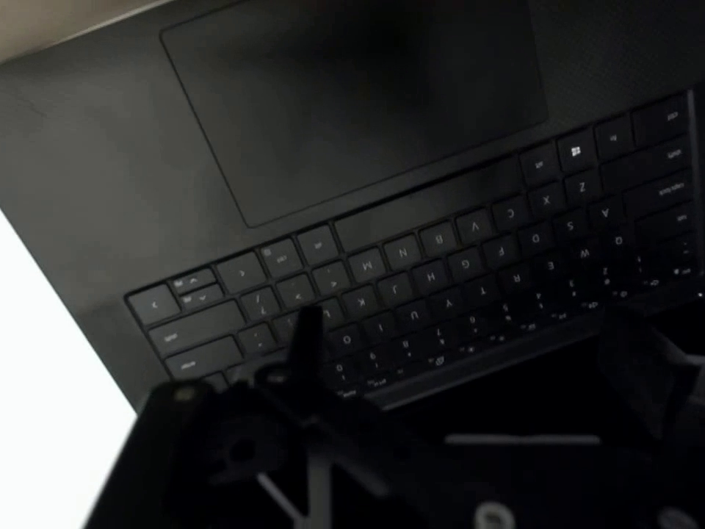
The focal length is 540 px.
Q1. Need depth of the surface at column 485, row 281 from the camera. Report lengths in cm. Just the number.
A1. 27.2

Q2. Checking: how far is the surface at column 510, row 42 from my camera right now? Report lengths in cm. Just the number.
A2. 23.0

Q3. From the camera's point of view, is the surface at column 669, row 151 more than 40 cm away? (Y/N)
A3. N

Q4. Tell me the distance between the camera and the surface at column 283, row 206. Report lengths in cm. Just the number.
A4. 24.8

